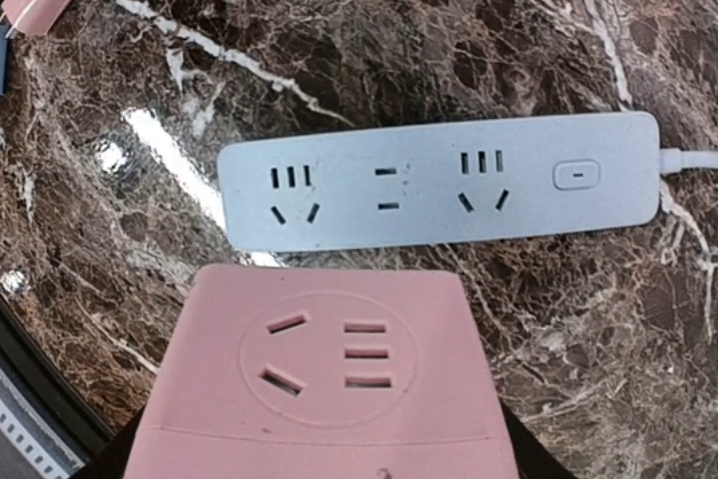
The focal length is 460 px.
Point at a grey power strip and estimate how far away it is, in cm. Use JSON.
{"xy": [441, 181], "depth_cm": 16.0}
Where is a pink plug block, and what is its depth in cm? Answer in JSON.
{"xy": [321, 386], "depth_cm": 7.2}
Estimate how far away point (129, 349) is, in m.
0.231
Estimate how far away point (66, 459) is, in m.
0.061
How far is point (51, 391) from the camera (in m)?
0.251
